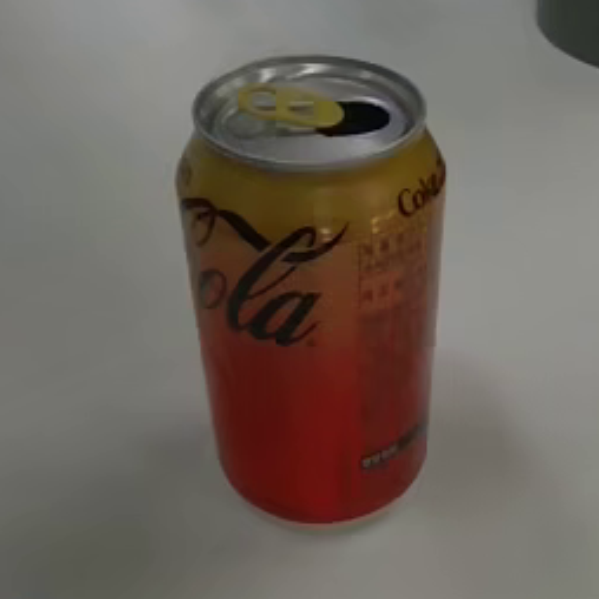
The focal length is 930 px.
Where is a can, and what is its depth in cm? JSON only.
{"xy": [312, 229], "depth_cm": 20.0}
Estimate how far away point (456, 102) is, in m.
0.484
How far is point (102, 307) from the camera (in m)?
0.344
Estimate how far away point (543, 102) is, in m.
0.486
